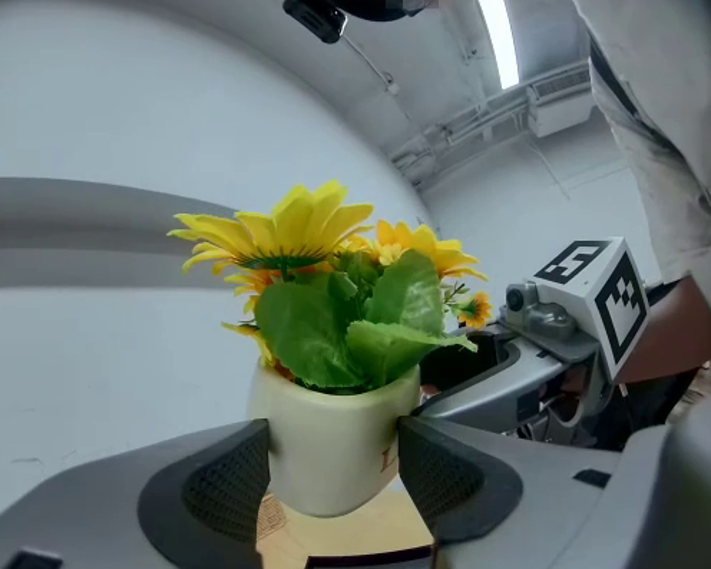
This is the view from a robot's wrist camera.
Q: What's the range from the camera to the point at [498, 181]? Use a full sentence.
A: The estimated depth of the point at [498, 181] from the camera is 2.57 m.
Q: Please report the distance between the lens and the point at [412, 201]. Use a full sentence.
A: The distance from the camera to the point at [412, 201] is 2.42 m.
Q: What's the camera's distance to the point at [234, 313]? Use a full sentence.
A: The point at [234, 313] appears at a camera distance of 0.54 m.
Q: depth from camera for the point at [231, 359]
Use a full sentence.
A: Relative to the camera, the point at [231, 359] sits at a depth of 0.48 m.
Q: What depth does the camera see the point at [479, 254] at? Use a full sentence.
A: Measured from the camera, the point at [479, 254] is 2.67 m away.
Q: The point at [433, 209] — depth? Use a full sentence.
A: Measured from the camera, the point at [433, 209] is 3.07 m away.
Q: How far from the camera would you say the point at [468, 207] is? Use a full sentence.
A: The z-distance from the camera to the point at [468, 207] is 2.80 m.
